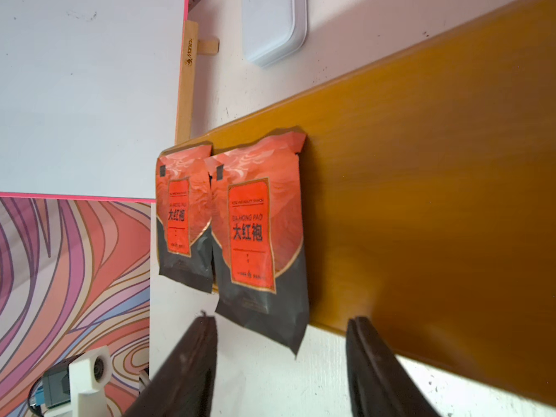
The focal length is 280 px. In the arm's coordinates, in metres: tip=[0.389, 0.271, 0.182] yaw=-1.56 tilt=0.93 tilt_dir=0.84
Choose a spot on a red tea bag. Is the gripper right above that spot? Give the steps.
Red tea bag: at (256, 202)
Spot straight below the gripper: (331, 314)
Gap right in the picture ≈ -0.038 m
Gap up in the picture ≈ 0.042 m
Picture right, in the arm's axes = (cos(yaw), sin(yaw)) = (cos(-1.56), sin(-1.56)) = (0.011, -1.000)
Picture up, in the arm's axes = (-sin(yaw), cos(yaw)) = (1.000, 0.011)
Move = gap right · picture right + gap up · picture up = -0.038 · (0.011, -1.000) + 0.042 · (1.000, 0.011) = (0.042, 0.038) m
New position = tip + move = (0.389, 0.271) + (0.042, 0.038) = (0.431, 0.309) m
Length of the move = √(0.042² + 0.038²) = 0.057 m
Lined up (within 0.02 m)? 0.057 ≥ 0.02, so no
